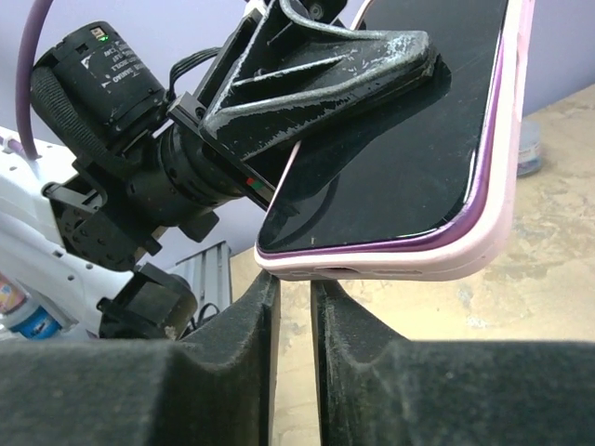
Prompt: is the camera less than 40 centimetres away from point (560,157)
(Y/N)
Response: N

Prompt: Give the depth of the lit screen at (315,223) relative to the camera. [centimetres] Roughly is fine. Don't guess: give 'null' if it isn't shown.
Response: null

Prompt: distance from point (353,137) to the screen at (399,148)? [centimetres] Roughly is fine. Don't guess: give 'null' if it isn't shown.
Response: 2

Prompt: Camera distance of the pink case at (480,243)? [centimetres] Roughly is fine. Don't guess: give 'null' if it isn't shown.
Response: 8

